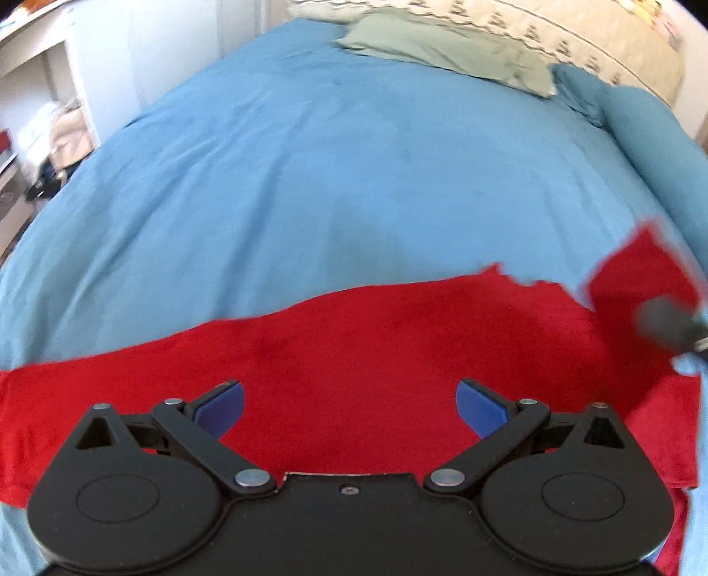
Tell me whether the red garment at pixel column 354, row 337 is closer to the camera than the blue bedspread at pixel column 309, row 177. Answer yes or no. Yes
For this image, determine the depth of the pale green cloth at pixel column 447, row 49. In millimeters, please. 680 mm from the camera.
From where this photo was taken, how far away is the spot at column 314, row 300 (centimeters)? It's roughly 25.8 cm from the lens.
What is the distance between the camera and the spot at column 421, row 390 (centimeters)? Maybe 22.6 cm.
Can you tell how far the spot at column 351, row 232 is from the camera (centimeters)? That's 30.6 cm.
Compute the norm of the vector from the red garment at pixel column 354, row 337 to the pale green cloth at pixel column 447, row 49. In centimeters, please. Straight line: 89.7 cm.
